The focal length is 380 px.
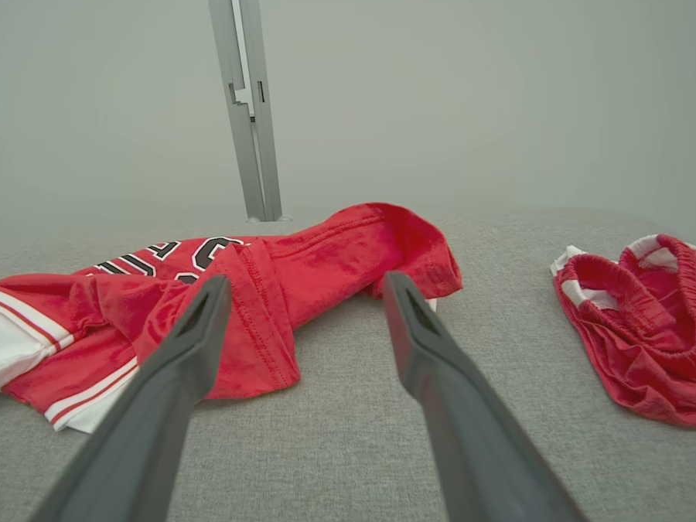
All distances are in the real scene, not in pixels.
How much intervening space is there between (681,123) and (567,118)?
20.2 centimetres

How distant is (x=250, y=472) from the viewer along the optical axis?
0.202 m

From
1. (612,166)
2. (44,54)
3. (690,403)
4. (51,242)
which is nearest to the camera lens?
(690,403)

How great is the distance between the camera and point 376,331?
0.291 metres

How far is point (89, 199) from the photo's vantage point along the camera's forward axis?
74.1 cm

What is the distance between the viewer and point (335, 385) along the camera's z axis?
0.250m

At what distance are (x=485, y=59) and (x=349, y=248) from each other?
1.755 ft

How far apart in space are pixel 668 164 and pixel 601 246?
510mm

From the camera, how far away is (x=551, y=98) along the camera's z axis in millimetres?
692

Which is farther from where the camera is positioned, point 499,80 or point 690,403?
point 499,80

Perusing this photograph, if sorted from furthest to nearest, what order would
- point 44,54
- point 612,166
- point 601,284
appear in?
point 612,166, point 44,54, point 601,284

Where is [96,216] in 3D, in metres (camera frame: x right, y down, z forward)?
(-0.546, -0.097, 0.760)

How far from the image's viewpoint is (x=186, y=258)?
32.4cm

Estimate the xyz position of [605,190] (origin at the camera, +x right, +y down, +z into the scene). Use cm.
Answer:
(48.2, -13.3, 78.2)

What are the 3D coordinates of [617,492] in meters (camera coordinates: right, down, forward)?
(0.133, 0.115, 0.204)

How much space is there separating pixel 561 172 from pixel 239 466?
0.768m

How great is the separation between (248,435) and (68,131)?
750 mm

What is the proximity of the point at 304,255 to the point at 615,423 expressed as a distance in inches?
8.35

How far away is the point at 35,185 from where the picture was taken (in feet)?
2.353

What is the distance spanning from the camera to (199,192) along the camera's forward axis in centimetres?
74.8

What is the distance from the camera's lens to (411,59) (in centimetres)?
64.7

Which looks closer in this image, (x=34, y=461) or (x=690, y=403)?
(x=34, y=461)

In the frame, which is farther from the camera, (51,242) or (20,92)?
(20,92)
